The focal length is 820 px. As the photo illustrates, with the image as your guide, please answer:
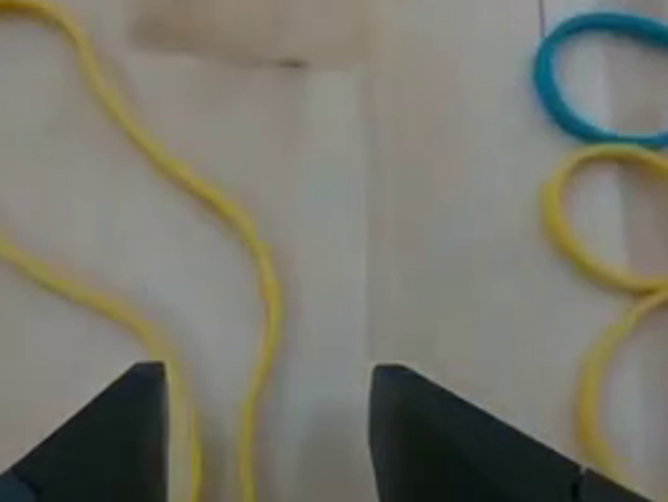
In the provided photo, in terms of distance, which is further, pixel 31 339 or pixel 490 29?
pixel 490 29

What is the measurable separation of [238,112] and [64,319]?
0.155 ft

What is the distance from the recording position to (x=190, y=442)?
0.407 ft

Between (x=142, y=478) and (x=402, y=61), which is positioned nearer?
(x=142, y=478)

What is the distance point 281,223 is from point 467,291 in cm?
3.3

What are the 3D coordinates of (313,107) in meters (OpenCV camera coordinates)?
(-0.004, -0.025, 0.147)

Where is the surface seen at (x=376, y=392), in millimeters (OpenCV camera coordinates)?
(5, 18, 106)

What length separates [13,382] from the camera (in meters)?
0.121

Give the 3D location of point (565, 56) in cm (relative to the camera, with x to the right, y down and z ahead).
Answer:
(4.2, -3.6, 16.1)

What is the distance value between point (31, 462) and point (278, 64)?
9.4 cm

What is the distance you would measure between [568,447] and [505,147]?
2.06 inches

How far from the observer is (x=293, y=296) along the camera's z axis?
135 mm

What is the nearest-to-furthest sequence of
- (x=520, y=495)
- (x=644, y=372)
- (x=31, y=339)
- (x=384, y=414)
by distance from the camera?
1. (x=520, y=495)
2. (x=384, y=414)
3. (x=31, y=339)
4. (x=644, y=372)

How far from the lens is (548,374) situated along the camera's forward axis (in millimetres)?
141

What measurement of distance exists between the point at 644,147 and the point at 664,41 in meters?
0.024

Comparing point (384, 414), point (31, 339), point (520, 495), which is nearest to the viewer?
point (520, 495)

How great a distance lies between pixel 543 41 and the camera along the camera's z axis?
15.9cm

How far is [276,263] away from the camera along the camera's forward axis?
13.6 cm

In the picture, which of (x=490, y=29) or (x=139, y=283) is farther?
(x=490, y=29)

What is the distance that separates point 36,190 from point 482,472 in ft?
0.289

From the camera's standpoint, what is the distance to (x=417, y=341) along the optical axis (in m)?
0.138

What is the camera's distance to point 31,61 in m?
0.138

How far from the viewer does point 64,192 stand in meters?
0.132
